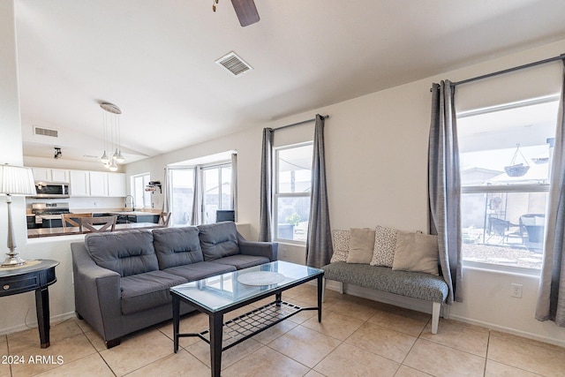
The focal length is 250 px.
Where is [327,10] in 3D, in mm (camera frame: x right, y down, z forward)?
(398, -1561, 2199)

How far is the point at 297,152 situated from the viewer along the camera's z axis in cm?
421

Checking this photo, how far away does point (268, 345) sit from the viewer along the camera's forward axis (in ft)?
7.18

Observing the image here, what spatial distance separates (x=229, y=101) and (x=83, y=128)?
4.15 metres

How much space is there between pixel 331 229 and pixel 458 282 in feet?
5.11

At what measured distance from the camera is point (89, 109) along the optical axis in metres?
4.74

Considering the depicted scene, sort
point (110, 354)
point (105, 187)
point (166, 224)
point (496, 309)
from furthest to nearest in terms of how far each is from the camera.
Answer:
point (105, 187) > point (166, 224) > point (496, 309) > point (110, 354)

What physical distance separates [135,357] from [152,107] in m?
3.75

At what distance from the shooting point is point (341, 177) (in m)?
3.53

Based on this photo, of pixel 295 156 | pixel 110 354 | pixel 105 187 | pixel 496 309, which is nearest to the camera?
pixel 110 354

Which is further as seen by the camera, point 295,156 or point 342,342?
point 295,156

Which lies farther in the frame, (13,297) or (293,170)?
(293,170)

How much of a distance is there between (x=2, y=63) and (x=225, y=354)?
3235 millimetres

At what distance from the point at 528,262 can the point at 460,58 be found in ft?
6.78

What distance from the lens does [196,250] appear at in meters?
3.38

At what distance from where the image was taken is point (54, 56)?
128 inches

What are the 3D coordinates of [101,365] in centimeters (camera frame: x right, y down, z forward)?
(-137, 135, 191)

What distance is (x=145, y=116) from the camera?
4.76 m

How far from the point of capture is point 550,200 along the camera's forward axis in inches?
84.4

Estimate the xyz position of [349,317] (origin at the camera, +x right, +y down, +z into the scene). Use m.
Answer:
(0.72, 1.39, 2.72)

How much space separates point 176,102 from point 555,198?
4740 mm

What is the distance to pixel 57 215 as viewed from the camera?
6023 mm
